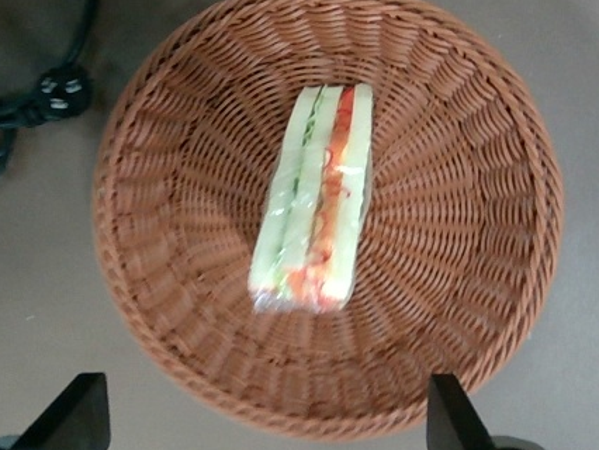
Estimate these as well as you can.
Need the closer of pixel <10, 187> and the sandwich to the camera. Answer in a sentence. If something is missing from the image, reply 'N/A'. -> Of the sandwich and pixel <10, 187>, the one nearer the lens is the sandwich.
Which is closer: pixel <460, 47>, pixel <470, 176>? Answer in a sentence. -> Between pixel <470, 176> and pixel <460, 47>, the nearer to the camera turns out to be pixel <460, 47>.
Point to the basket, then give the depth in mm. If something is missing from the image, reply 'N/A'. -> <450, 128>, 360 mm
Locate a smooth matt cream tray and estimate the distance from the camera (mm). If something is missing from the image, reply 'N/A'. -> N/A
